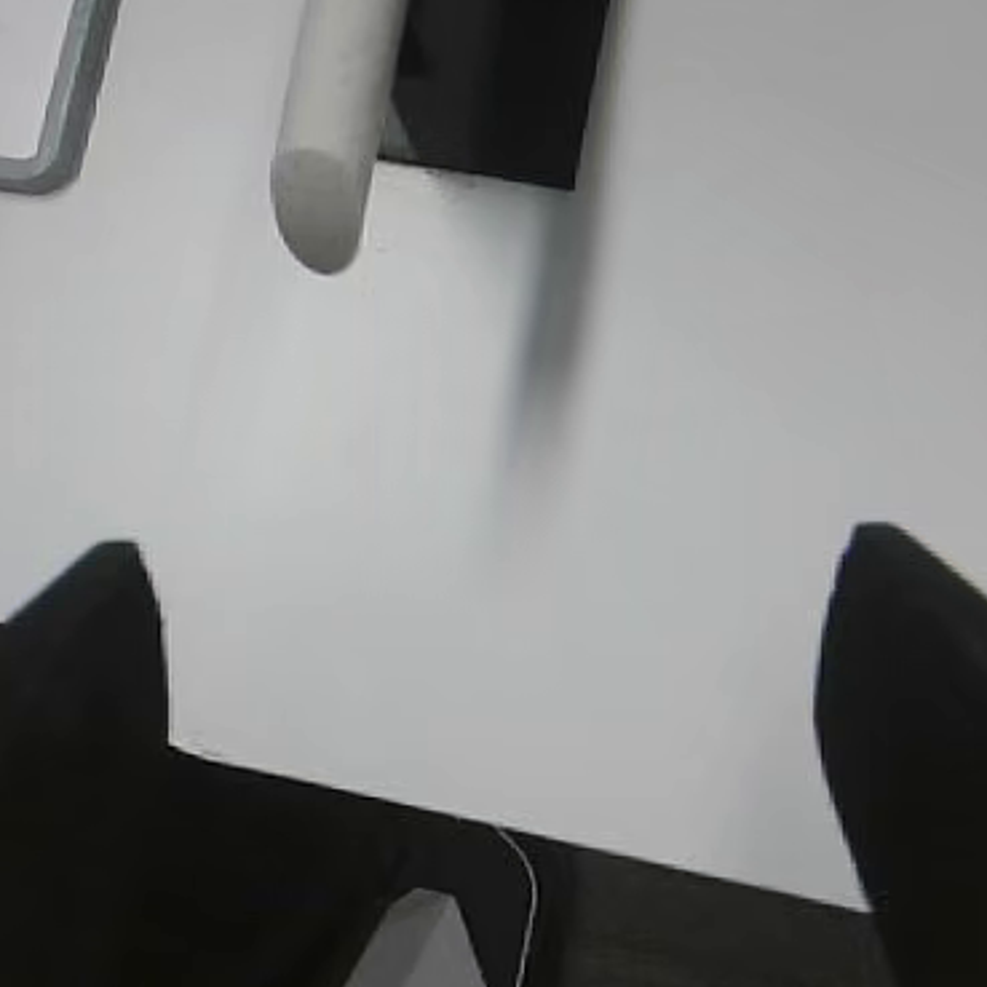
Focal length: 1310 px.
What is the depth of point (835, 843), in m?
0.375
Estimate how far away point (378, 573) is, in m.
0.395
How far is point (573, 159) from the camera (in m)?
0.407
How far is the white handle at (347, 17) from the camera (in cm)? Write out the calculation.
Actual size ~ 2.1 cm
Endpoints: (305, 9), (402, 28)
Apparent size = sqrt((402 - 305)**2 + (28 - 9)**2) = 99 px
Distance from the camera = focal length * actual size / apparent size = 1310 * 2.1 / 99 = 27.8 cm
